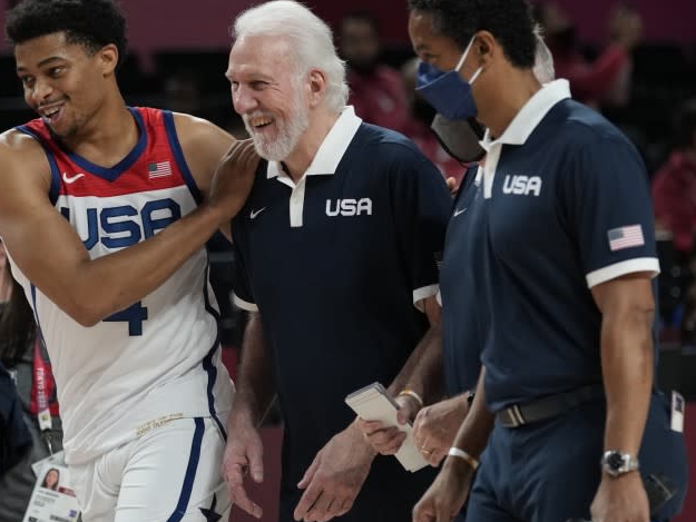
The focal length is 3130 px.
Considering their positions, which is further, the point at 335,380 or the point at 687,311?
the point at 687,311

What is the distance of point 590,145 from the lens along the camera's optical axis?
599 centimetres

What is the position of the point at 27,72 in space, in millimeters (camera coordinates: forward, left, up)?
(7818, 802, 471)

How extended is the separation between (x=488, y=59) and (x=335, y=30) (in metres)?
20.7

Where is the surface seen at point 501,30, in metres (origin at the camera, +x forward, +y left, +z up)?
(6.36, -0.31, 0.47)

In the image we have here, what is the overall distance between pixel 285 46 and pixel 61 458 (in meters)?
2.73

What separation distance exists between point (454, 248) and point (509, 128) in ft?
3.02

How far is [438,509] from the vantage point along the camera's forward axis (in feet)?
22.2

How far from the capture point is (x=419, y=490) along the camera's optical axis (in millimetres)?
7797

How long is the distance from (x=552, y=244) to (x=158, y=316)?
200cm

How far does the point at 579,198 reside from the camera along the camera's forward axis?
5.98 m

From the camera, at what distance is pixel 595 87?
2394 cm

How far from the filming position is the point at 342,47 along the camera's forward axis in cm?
2109

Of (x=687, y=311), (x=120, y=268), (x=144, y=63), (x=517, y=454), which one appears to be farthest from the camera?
(x=144, y=63)

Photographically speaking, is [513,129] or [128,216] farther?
[128,216]

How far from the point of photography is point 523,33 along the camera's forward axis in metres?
6.40

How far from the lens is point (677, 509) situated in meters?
6.18

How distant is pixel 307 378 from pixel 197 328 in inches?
15.5

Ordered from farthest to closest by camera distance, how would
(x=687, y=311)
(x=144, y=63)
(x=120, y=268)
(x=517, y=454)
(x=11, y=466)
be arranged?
(x=144, y=63) → (x=687, y=311) → (x=11, y=466) → (x=120, y=268) → (x=517, y=454)

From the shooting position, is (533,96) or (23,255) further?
(23,255)

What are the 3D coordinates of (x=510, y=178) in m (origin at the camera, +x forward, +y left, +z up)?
(6.27, -0.33, 0.17)

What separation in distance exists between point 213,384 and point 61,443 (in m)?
2.23

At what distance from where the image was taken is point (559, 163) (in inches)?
239
